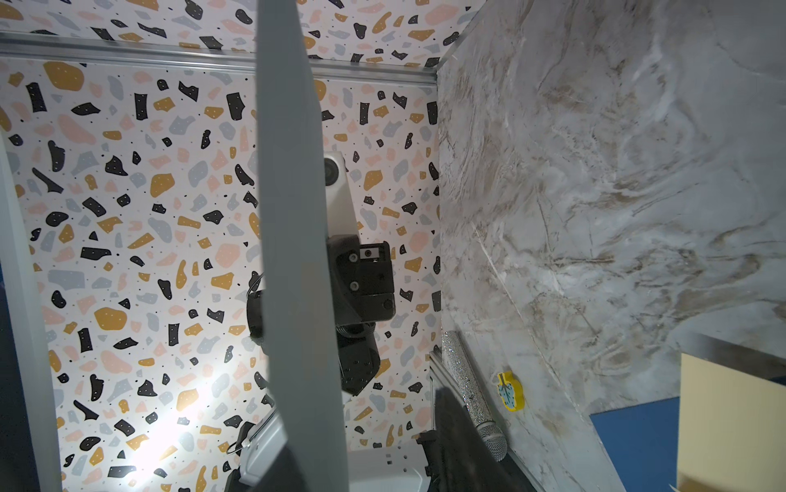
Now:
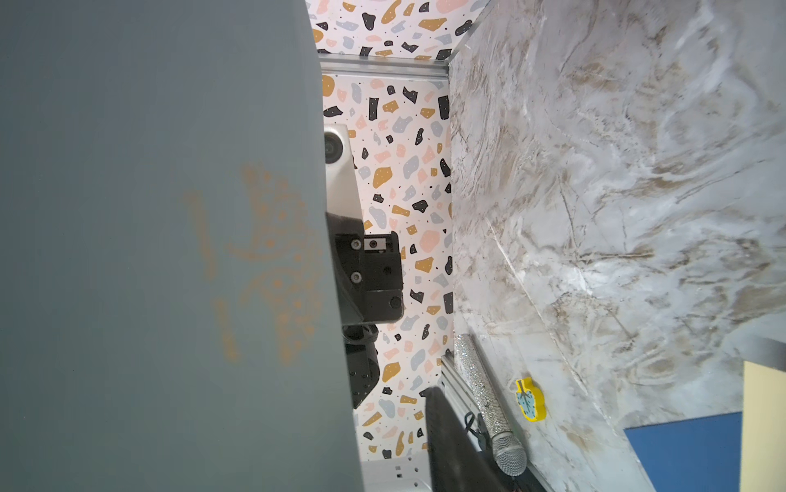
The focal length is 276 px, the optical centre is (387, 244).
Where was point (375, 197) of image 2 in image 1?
[365, 199]
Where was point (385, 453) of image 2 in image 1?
[375, 445]
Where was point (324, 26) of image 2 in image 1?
[317, 34]
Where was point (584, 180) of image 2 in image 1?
[557, 191]
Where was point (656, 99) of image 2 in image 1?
[617, 123]
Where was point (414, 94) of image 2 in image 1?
[404, 99]
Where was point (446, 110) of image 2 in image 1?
[434, 115]
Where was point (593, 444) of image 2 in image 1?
[564, 429]
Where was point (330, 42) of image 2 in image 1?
[322, 49]
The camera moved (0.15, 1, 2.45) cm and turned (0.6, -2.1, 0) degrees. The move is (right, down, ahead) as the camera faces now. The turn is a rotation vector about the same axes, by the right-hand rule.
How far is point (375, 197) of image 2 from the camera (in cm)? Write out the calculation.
In image 1: (365, 199)
Lens distortion: small
With the camera's turn undone = (365, 199) rotated by (-0.6, 2.1, 0) degrees = (375, 202)
Parallax in y = 202 − 197 = 5 px, too small to triangulate
Depth ≈ 73.1 cm
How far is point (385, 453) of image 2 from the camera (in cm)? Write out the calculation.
In image 1: (375, 445)
Lens distortion: small, but non-square pixels can throw off triangulation
Depth ≈ 79.8 cm
